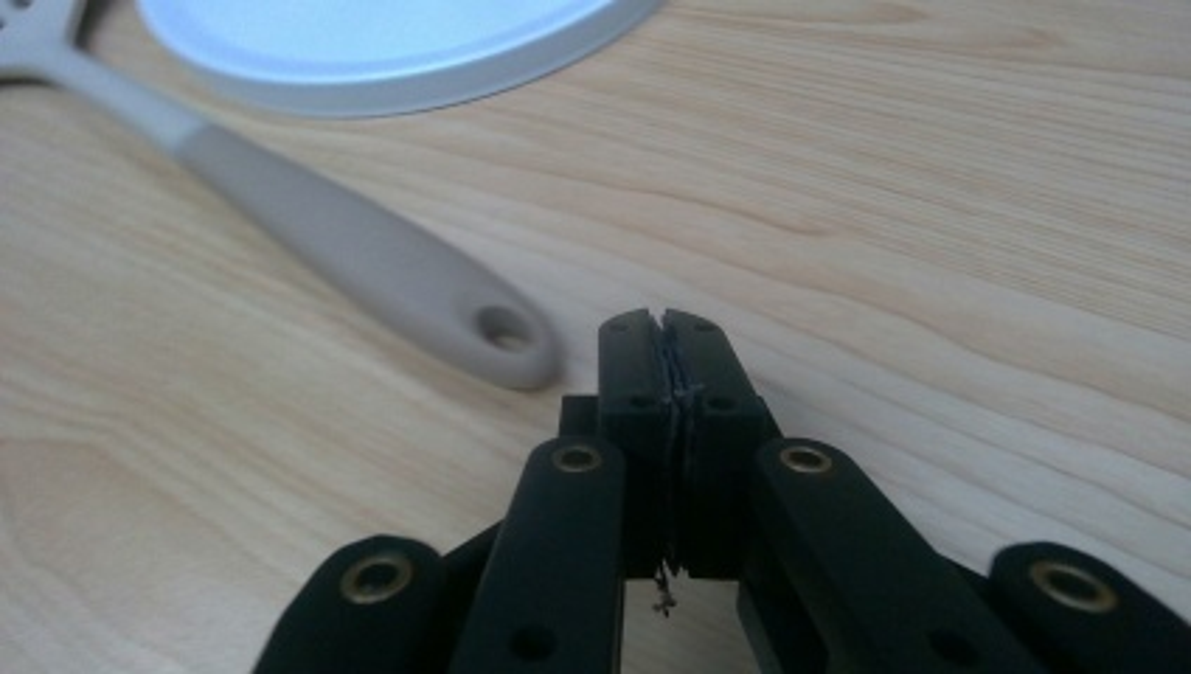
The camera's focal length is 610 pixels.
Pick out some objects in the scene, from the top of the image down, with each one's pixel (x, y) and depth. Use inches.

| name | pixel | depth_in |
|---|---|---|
| white plastic lid | [341, 60] | 7.2 |
| gray spatula | [422, 287] | 5.1 |

